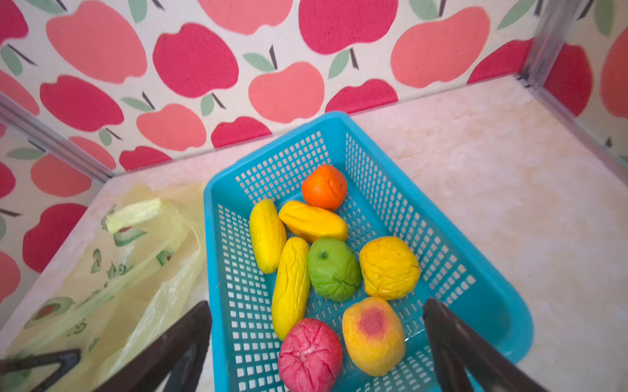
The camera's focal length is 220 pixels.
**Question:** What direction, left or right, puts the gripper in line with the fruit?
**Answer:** Right.

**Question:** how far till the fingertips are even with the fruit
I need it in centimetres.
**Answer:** 13.2 centimeters.

